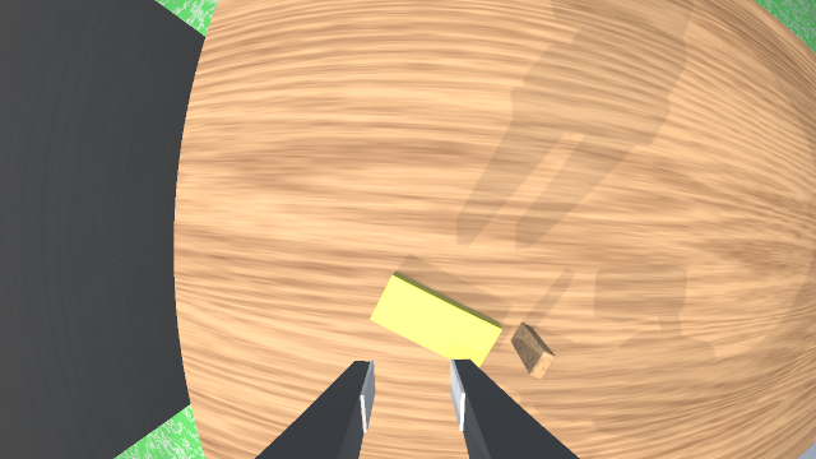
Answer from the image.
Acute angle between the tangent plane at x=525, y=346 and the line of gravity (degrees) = 0
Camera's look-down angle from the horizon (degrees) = 84
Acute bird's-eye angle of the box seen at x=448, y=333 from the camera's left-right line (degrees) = 27
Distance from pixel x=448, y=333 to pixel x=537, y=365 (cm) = 6
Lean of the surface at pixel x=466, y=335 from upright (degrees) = 90
